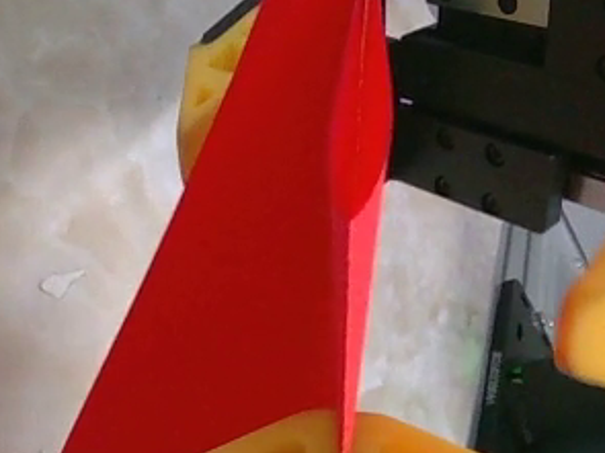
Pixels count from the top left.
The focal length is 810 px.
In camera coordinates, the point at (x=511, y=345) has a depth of 495 mm.
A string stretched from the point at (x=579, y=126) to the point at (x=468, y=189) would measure 39 mm.
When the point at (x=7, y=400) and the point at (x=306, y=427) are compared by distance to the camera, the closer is the point at (x=306, y=427).
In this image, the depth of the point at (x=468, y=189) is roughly 221 mm.
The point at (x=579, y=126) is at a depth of 191 mm.
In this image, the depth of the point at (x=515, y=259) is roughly 583 mm.
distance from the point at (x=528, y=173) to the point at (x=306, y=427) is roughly 136 mm
